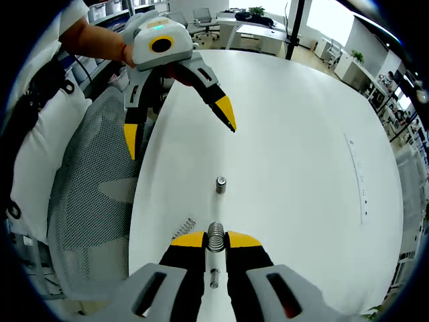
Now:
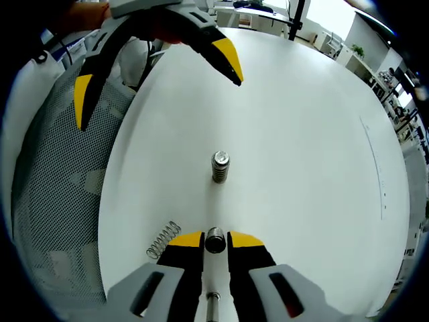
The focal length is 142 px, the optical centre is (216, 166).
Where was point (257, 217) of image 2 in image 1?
[245, 216]
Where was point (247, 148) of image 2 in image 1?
[240, 170]
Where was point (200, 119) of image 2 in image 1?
[207, 148]
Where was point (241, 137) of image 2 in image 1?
[236, 162]
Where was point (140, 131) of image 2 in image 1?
[163, 155]
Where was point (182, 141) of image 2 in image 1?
[195, 164]
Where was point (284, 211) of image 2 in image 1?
[265, 213]
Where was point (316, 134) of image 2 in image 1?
[295, 156]
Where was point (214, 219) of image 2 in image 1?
[216, 217]
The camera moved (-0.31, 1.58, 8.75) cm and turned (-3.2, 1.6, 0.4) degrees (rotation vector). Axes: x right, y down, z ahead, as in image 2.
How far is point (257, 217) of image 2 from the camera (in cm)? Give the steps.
Match in image 1: (245, 216)
Lens distortion: small
Corrected for the turn = (245, 216) rotated by (3.2, -1.6, -0.4) degrees = (241, 207)
Disparity in x = 241 - 257 = -16 px
Pixels from centre = 241 - 216 = 25 px
Depth = (focal length · move right - pixels from centre · move ahead) / disparity = (142 · (-0.31) - 25 · 8.75) / (-16) = (-44.02 - 218.75) / (-16) = -262.77 / (-16) = 16.4 cm
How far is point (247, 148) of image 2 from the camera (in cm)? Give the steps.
Match in image 1: (240, 170)
Lens distortion: small
Corrected for the turn = (240, 170) rotated by (3.2, -1.6, -0.4) degrees = (236, 162)
Disparity in y = 162 - 148 = 14 px
Pixels from centre = 162 - 166 = -4 px
Depth = (focal length · move down - pixels from centre · move ahead) / disparity = (142 · 1.58 - (-4) · 8.75) / 14 = (224.36 - (-35)) / 14 = 259.36 / 14 = 18.5 cm
